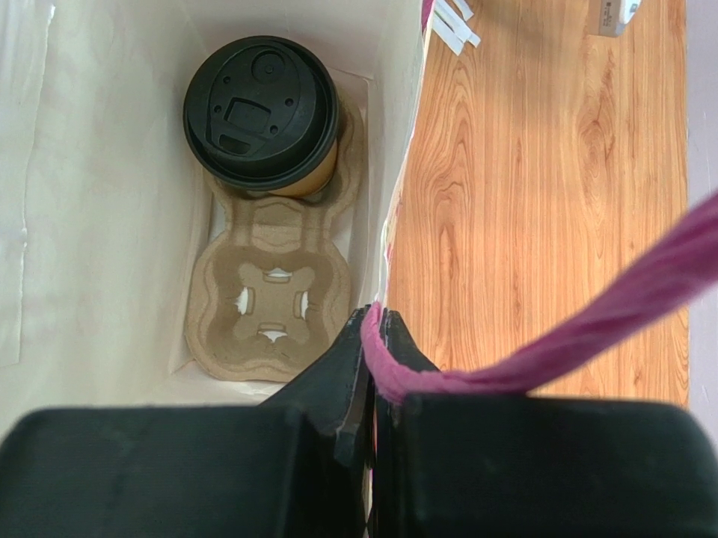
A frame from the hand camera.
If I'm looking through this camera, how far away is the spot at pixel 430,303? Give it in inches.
17.2 inches
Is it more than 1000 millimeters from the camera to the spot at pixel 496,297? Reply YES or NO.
NO
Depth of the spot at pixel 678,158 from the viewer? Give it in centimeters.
57.0 centimeters
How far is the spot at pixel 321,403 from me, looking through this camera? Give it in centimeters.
8.0 centimeters
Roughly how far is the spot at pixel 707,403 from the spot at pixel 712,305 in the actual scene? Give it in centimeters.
11.5 centimeters
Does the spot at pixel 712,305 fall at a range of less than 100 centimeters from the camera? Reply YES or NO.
YES
